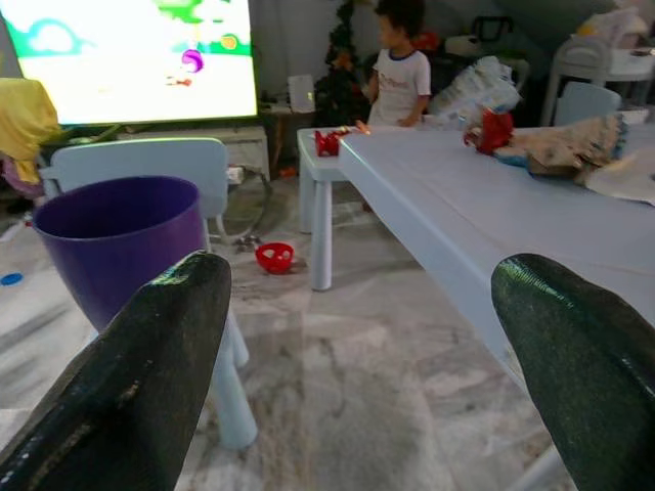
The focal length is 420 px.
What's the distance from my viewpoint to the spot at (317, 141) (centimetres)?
Close to 134.5 centimetres.
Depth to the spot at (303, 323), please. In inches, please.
About 52.0 inches.
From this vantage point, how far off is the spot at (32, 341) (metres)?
Maybe 1.275 metres.
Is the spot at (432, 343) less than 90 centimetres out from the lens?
no
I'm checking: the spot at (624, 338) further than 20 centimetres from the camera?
no
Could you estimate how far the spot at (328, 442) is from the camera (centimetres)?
I'd estimate 95.4 centimetres.
